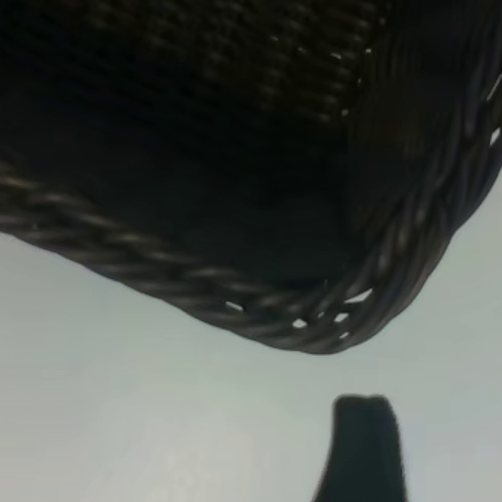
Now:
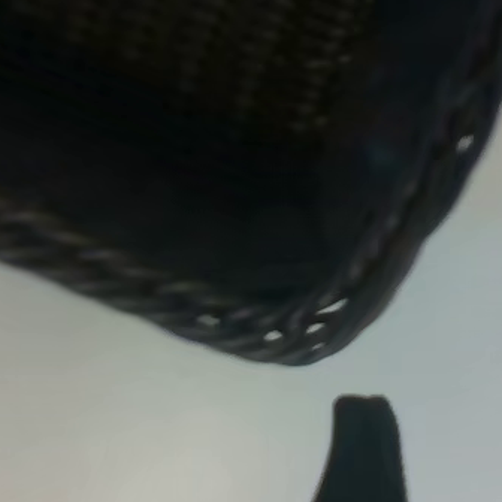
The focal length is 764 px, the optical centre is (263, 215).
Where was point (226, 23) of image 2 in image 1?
[251, 12]
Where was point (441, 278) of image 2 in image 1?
[463, 275]
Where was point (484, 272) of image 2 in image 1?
out of view
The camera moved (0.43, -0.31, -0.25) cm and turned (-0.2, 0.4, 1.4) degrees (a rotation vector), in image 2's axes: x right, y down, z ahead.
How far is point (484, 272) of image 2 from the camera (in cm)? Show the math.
In image 1: out of view, so can't triangulate
Depth ≈ 22.6 cm
